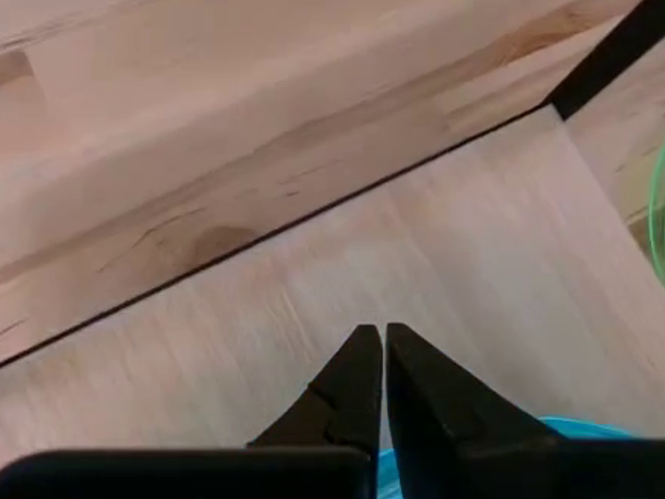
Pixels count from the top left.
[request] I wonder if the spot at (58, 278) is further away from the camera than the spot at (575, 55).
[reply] Nope.
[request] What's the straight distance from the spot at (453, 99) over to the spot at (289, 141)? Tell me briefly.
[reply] approx 7.4 cm
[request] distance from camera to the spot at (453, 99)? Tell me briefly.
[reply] 21.7 cm, roughly.
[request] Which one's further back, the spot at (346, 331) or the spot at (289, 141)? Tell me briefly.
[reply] The spot at (289, 141) lies farther out.
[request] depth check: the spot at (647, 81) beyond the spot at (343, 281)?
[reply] Yep.
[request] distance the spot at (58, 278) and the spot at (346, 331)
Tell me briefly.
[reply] They're about 11.4 cm apart.
